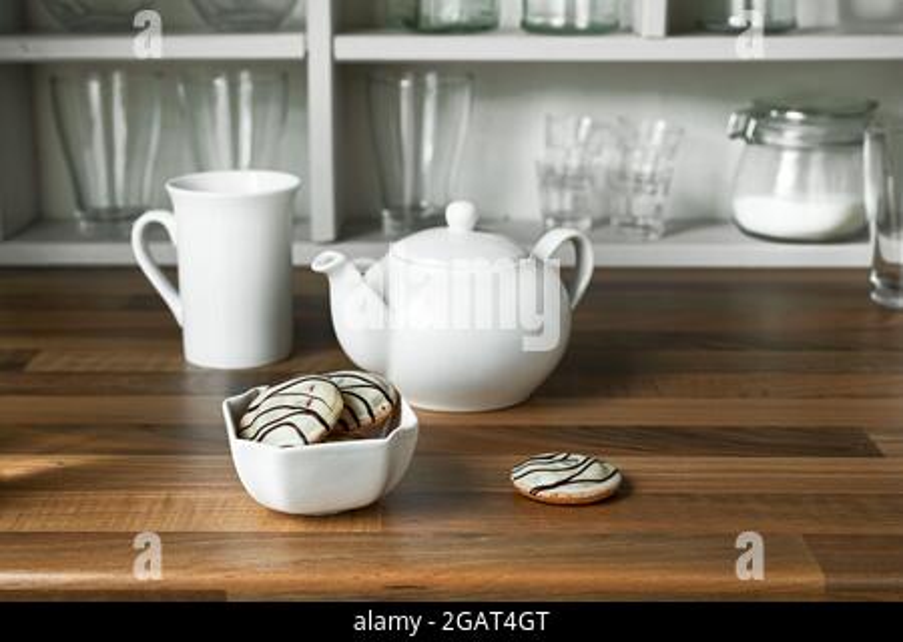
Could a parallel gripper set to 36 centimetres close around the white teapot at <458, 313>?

Yes

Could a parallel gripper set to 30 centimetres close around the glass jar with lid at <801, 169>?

Yes

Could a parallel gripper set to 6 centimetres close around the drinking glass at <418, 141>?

No

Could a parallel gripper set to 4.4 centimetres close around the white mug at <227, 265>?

No

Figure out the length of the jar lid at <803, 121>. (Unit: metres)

0.13 metres

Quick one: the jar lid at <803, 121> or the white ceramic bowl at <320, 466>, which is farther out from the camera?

The jar lid

